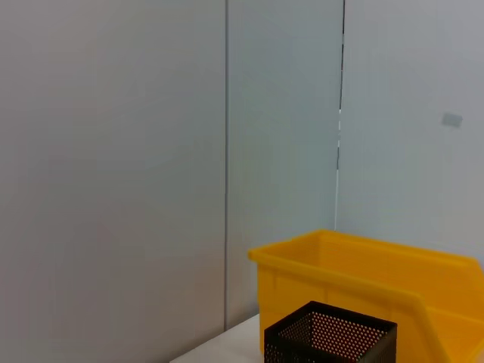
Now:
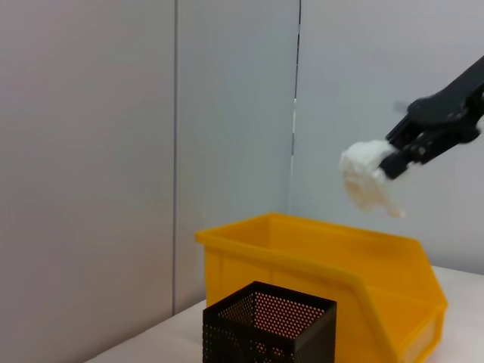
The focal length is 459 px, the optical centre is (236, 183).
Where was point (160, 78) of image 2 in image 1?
[213, 100]
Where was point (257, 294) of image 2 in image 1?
[314, 314]
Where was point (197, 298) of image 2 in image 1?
[248, 313]
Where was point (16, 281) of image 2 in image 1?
[83, 298]
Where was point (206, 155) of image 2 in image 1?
[255, 172]
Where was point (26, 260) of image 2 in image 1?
[93, 278]
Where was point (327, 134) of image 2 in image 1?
[373, 148]
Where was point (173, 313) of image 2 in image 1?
[225, 328]
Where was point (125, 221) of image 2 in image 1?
[181, 238]
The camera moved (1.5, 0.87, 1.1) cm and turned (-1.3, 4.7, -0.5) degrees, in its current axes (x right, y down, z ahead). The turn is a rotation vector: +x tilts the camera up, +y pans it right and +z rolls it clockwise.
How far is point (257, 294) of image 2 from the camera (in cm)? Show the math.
Same point in image 1: (314, 314)
Lens distortion: small
With the camera's turn undone = (314, 314) rotated by (1.3, -4.7, 0.5) degrees = (274, 302)
Disparity in x = 274 − 257 = 17 px
Pixels from centre = 274 − 236 = 38 px
Depth = (focal length × move right − pixels from centre × move ahead) / disparity = (459 × 1.5 − 38 × 1.1) / 17 = (688.5 − 41.8) / 17 = 646.7 / 17 = 38.0 cm
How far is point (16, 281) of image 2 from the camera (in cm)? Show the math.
Same point in image 1: (83, 298)
Lens distortion: small
With the camera's turn undone = (83, 298) rotated by (1.3, -4.7, 0.5) degrees = (40, 289)
Disparity in x = 40 − 16 = 24 px
Pixels from centre = 40 − 236 = -196 px
Depth = (focal length × move right − pixels from centre × move ahead) / disparity = (459 × 1.5 − (-196) × 1.1) / 24 = (688.5 − (-215.6)) / 24 = 904.1 / 24 = 37.7 cm
